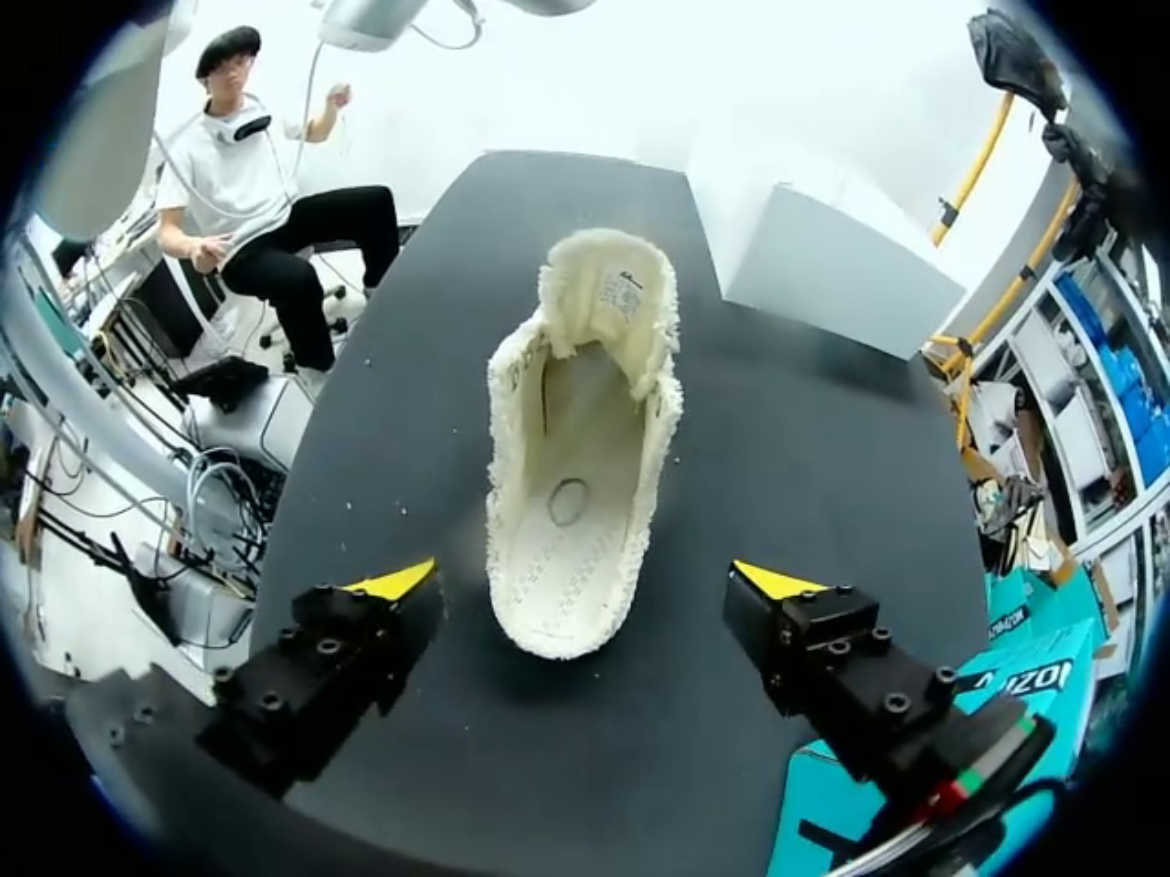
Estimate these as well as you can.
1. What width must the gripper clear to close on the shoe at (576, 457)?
74 millimetres or so.
